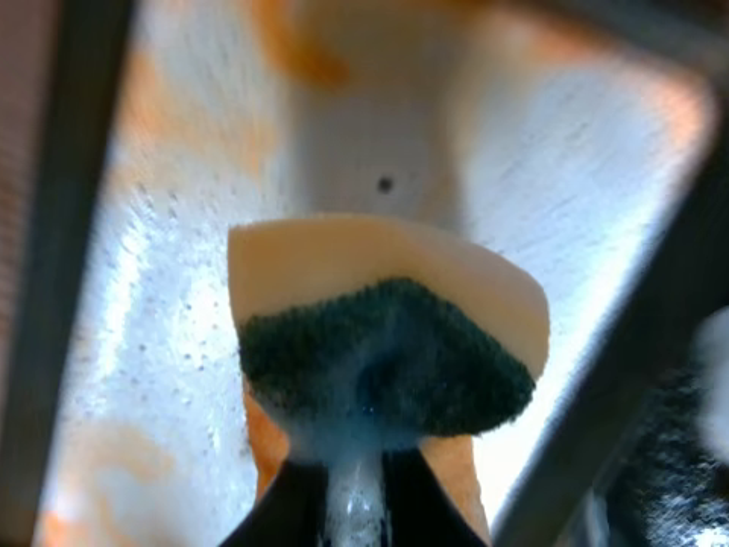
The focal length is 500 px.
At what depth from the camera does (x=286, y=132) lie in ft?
0.50

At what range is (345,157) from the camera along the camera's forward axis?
15.6 cm

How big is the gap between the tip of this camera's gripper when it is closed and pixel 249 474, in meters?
0.12

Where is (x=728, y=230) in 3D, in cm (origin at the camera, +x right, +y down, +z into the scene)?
(12.9, -1.5, 17.6)

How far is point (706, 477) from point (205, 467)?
21.2 cm

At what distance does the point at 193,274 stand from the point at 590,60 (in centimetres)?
14.4

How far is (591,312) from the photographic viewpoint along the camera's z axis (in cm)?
18.0

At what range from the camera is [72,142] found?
0.15 metres

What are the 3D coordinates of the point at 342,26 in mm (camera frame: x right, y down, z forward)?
(-7, -72, 144)

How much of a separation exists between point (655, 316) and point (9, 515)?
27.0 centimetres

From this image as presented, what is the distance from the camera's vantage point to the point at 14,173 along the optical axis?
157 millimetres

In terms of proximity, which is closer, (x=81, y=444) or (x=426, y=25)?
(x=426, y=25)

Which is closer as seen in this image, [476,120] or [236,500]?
[476,120]

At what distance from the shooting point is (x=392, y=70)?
148 mm

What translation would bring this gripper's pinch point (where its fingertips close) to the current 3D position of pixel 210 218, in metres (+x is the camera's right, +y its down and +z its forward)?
(-0.047, -0.052, 0.064)

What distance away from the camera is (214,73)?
145 mm

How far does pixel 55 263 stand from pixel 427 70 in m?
0.14

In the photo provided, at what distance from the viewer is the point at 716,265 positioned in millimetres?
180

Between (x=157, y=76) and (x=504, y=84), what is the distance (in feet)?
0.34

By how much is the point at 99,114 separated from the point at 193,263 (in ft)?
0.18

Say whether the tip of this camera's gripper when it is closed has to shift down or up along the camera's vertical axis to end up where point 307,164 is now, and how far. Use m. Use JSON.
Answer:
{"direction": "up", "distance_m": 0.068}

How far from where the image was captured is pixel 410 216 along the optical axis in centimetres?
16.4

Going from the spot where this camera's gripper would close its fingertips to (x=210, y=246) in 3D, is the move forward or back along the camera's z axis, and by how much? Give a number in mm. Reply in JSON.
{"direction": "forward", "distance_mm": 67}

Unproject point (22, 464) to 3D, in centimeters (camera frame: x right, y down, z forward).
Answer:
(-13.7, 7.6, 19.1)

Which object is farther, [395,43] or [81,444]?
[81,444]
